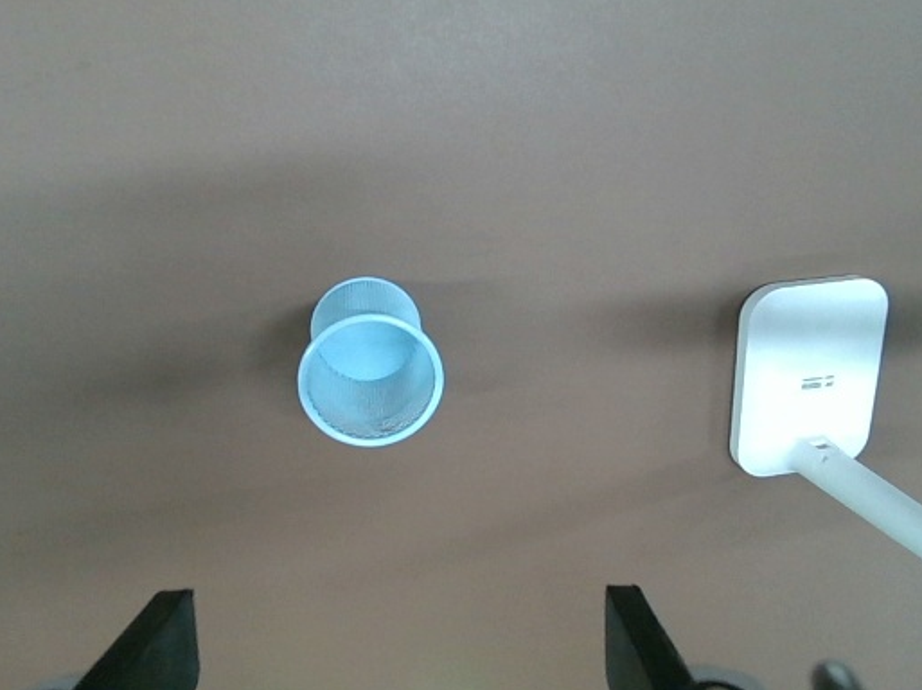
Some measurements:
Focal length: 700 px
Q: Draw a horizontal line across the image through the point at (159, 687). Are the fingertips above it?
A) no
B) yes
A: B
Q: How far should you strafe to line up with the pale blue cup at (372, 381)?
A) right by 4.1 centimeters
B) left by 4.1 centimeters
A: B
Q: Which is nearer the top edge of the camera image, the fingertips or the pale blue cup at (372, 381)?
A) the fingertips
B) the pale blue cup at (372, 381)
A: B
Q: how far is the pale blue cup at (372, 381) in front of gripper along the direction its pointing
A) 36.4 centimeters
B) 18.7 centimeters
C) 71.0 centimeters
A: A
